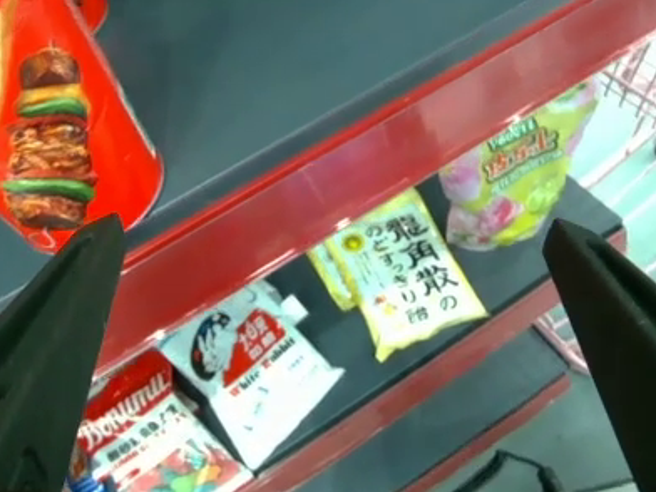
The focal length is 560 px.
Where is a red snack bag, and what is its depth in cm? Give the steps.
Location: (151, 449)
Endpoints: (112, 478), (193, 418)
Size in pixels = √((193 − 112)² + (478 − 418)²) = 101 px
Physical size ≈ 9.7 cm
Depth = focal length × physical size / size in pixels = 560 × 9.7 / 101 = 53.8 cm
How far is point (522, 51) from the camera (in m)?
0.24
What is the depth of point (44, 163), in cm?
17.4
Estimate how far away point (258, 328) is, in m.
0.58
